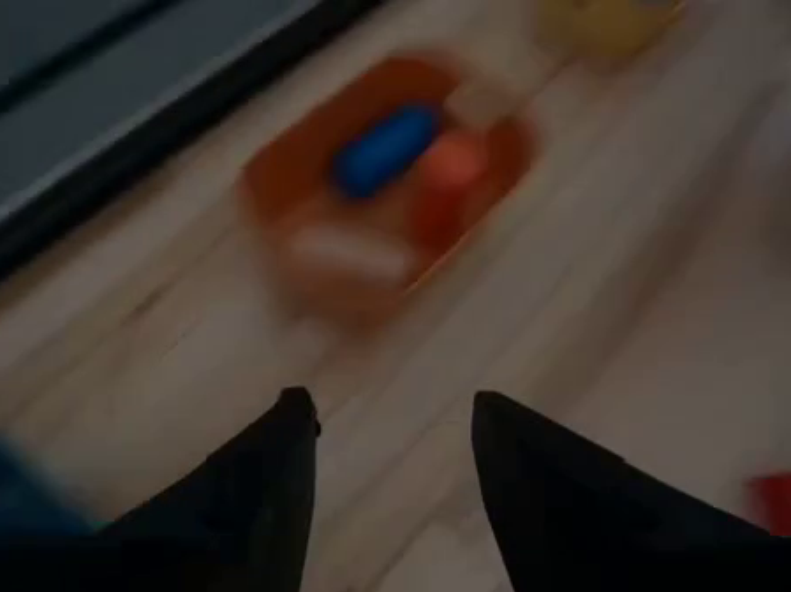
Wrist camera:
> How much approach distance remains between the fingertips and the orange bin at (295,196)? Give it in cm. Roughly is fine. Spell it out.
Twenty-three centimetres.
> how far is the orange bin at (295,196) off the gripper centerline, left or right? Give it in cm. Roughly is fine. Spell it out.
Four centimetres to the left.
> Up or down, in the image from the gripper's camera, to point the fingers at the orange bin at (295,196)?
Up.
